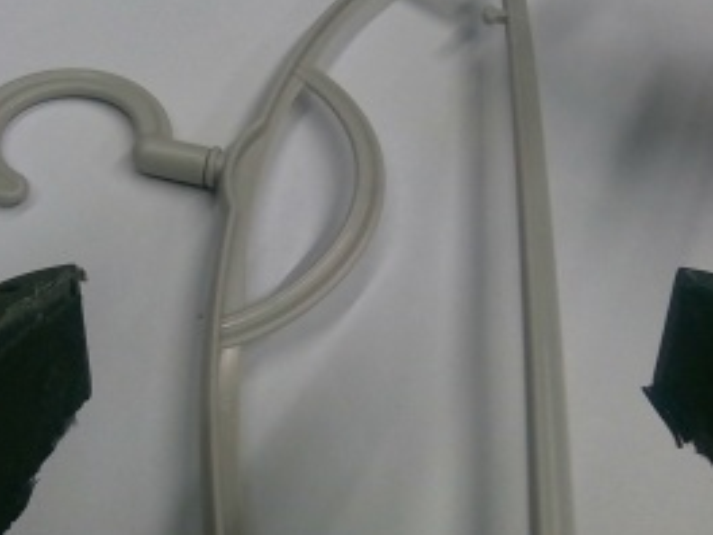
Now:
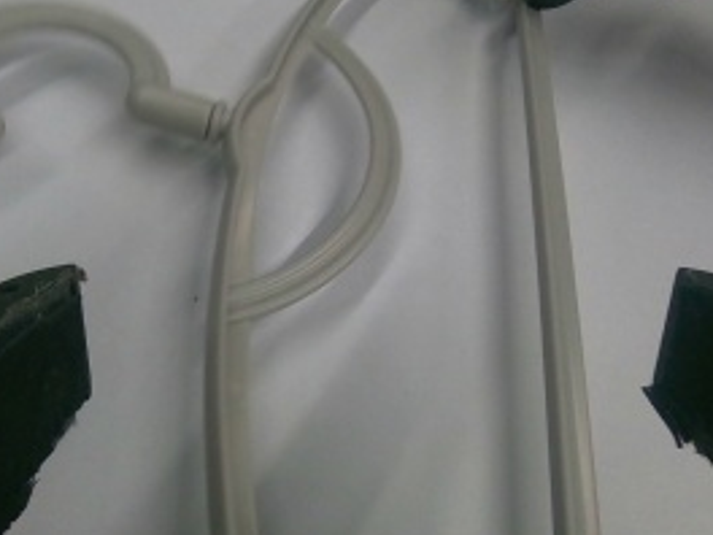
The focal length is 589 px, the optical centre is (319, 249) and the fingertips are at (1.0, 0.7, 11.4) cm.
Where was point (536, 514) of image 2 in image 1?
[508, 513]
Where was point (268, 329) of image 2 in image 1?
[259, 352]
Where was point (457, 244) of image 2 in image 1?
[439, 262]
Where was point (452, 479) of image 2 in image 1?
[426, 481]
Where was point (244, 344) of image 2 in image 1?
[235, 365]
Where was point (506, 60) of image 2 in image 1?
[493, 80]
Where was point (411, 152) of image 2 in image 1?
[397, 177]
